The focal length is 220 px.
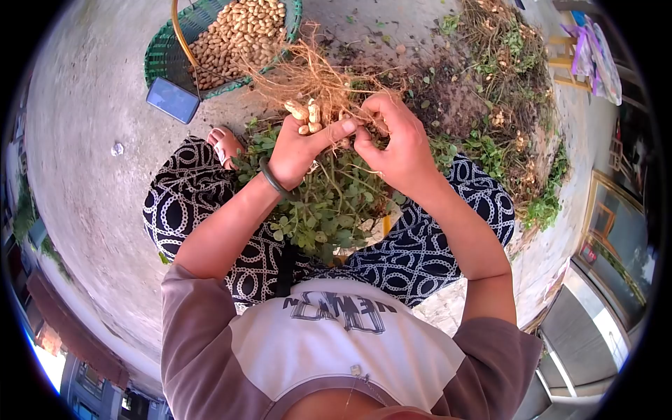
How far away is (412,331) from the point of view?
0.221 meters

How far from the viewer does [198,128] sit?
2.089ft

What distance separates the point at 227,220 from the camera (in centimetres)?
25.2

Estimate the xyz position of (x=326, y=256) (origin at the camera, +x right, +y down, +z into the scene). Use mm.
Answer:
(-14, 116, 479)

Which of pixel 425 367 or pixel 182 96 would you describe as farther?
pixel 182 96

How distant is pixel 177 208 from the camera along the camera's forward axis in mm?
262

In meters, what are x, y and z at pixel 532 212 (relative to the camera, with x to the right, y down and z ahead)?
(1.035, 0.038, 0.752)

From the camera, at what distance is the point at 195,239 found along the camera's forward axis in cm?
24.7

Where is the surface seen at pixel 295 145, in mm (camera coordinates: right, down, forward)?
(-41, -65, 226)

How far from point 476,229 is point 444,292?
1.257m

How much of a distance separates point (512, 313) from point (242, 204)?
1.397 ft

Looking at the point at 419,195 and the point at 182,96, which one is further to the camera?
the point at 182,96

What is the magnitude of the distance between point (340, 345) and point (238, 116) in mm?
706

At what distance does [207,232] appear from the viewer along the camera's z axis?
0.250 meters

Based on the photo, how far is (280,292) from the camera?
15.39 inches

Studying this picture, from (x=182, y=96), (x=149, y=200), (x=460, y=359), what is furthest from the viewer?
(x=182, y=96)

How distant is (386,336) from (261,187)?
9.28 inches

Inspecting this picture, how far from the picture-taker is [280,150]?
9.34 inches

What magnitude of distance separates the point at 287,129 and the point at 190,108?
378 millimetres

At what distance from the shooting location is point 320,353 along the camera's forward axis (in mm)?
196

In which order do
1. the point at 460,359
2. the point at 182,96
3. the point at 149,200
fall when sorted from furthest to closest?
the point at 182,96
the point at 149,200
the point at 460,359

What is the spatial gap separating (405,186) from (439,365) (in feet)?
0.698
